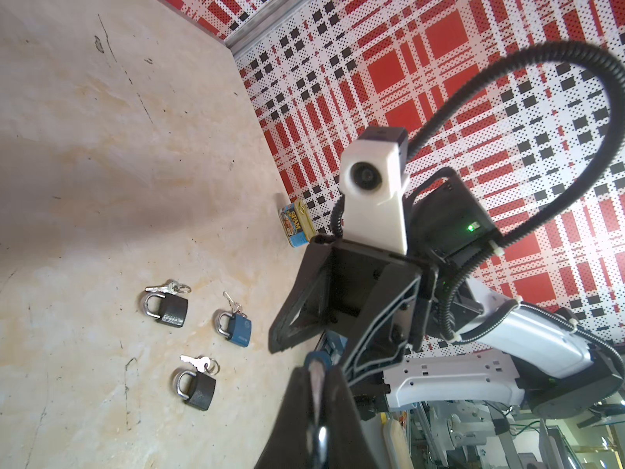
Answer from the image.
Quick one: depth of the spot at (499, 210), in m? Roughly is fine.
Depth: 0.62 metres.
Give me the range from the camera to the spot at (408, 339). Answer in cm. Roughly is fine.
Roughly 18 centimetres from the viewpoint.
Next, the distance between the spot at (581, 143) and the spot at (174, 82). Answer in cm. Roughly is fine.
The distance is about 81 centimetres.
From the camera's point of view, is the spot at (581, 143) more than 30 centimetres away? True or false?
True
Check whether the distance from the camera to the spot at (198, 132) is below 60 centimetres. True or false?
True
